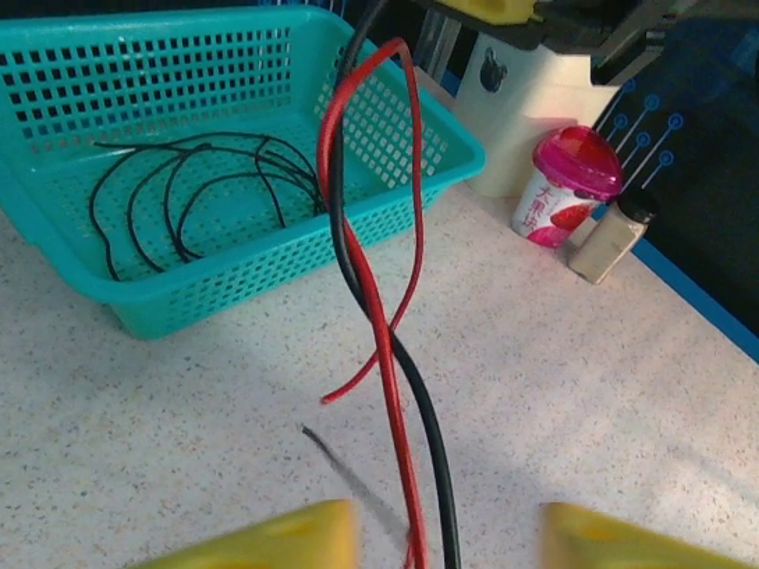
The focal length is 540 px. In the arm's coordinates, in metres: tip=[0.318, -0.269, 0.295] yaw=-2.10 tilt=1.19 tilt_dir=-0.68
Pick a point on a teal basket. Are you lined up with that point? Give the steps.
Teal basket: pixel (252, 256)
Where the gripper would land, going straight down: below the image
Gap right in the image ≈ -0.067 m
Gap up in the image ≈ 0.215 m
Image right, in the arm's axes = (cos(yaw), sin(yaw)) = (cos(-2.10), sin(-2.10)) = (-0.505, -0.863)
Image up, in the arm's axes = (-sin(yaw), cos(yaw)) = (0.863, -0.505)
Move = gap right · image right + gap up · image up = -0.067 · (-0.505, -0.863) + 0.215 · (0.863, -0.505) = (0.219, -0.051) m
New position = tip + move = (0.318, -0.269) + (0.219, -0.051) = (0.537, -0.320) m
Distance to move = √(0.219² + (-0.051)²) = 0.225 m
Lined up (within 0.02 m)? 0.225 ≥ 0.02, so no
